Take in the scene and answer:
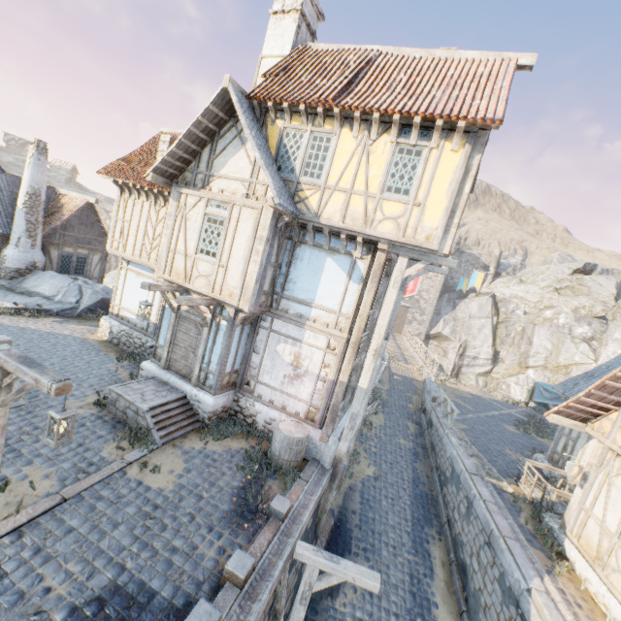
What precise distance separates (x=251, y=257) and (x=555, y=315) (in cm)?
3918

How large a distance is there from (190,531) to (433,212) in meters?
8.98

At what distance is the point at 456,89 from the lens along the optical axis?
8203 millimetres

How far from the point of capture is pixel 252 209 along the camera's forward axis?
29.3ft

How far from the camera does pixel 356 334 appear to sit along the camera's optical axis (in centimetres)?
898

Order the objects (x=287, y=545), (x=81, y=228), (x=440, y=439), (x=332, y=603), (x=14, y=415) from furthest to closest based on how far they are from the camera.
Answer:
(x=81, y=228) > (x=440, y=439) > (x=332, y=603) > (x=14, y=415) > (x=287, y=545)

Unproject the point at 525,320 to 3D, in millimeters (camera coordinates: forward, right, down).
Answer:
(37781, 26152, 1240)

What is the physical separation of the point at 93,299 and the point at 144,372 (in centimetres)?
869

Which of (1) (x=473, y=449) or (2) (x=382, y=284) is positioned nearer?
(2) (x=382, y=284)

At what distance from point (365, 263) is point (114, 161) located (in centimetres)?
1196

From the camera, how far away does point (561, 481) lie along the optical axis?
11.5 meters

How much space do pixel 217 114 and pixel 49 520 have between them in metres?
10.4

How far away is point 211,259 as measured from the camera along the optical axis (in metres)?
9.60

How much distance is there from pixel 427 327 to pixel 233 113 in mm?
38113

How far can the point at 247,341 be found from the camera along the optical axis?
1043 centimetres

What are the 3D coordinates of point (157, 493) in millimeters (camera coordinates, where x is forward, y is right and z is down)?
(6914, -3403, 4073)

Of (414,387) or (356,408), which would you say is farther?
(414,387)

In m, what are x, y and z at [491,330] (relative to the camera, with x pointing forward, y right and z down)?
(38.91, 22.68, 2.49)

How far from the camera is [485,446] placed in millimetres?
14266

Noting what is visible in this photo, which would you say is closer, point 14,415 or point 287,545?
point 287,545

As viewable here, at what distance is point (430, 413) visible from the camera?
17.1m

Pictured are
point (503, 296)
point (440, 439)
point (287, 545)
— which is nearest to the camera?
point (287, 545)

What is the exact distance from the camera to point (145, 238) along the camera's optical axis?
491 inches
